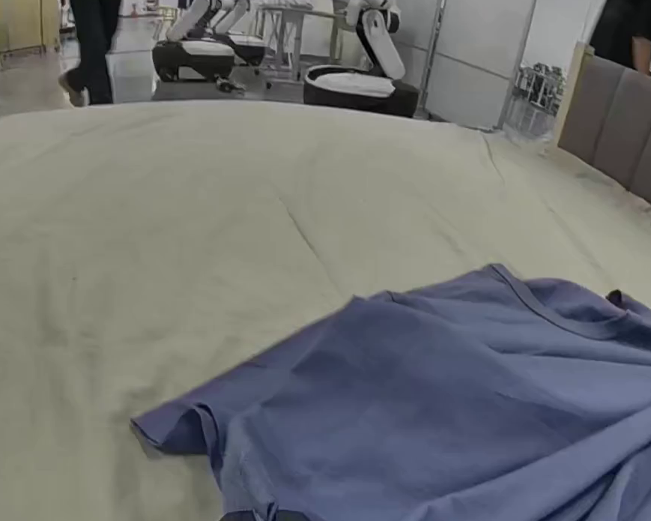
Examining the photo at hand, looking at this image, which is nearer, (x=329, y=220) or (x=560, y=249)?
(x=329, y=220)

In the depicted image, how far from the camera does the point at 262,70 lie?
431.1 cm

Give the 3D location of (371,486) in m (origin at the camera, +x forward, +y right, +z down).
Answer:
(0.180, 0.024, 0.104)

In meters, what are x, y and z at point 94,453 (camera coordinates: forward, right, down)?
(0.184, -0.120, 0.099)

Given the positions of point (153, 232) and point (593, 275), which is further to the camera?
point (593, 275)

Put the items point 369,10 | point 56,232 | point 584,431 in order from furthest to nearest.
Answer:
point 369,10
point 56,232
point 584,431

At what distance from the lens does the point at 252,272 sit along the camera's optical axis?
0.35 meters

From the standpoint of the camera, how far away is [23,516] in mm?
143

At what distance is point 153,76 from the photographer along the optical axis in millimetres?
3748

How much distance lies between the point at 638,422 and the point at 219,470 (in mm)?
260

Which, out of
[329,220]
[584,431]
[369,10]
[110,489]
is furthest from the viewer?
[369,10]

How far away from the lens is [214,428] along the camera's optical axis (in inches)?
7.55

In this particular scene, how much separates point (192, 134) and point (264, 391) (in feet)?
1.84

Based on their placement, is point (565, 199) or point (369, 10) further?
point (369, 10)

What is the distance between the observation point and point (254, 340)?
0.28 m

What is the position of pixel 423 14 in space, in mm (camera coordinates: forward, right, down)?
(3354, 900, -2168)

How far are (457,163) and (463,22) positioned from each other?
2902mm

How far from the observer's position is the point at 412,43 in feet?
11.70

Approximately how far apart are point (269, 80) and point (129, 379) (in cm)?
412.4

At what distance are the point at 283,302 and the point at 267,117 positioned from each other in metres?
0.60

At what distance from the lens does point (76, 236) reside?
1.172 ft

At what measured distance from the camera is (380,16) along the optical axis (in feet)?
8.02

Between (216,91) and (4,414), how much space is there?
349.4cm
